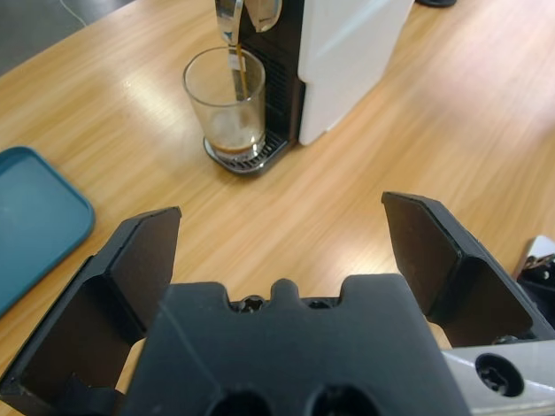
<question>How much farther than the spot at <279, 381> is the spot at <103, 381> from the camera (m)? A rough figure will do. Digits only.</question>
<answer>0.03</answer>
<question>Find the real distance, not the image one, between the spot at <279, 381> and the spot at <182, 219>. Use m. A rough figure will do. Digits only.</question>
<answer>0.27</answer>
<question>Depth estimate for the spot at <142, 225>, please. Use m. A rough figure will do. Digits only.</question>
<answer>0.09</answer>
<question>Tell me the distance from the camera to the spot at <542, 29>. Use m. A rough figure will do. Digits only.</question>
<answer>0.46</answer>
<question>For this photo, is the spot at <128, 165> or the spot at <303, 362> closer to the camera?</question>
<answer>spot at <303, 362></answer>
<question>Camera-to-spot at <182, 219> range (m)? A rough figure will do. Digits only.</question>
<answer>0.29</answer>
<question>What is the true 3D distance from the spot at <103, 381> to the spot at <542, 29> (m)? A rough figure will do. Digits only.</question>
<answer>0.76</answer>
